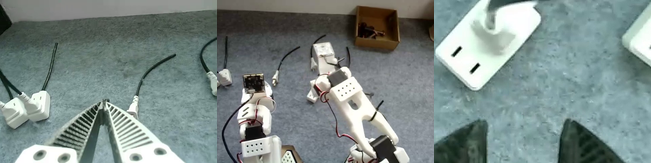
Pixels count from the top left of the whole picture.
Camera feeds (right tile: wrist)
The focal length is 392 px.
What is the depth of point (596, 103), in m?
0.204
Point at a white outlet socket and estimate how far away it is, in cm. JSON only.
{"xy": [487, 36], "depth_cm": 18.1}
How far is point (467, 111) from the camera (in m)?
0.212
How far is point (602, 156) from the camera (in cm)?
11.2
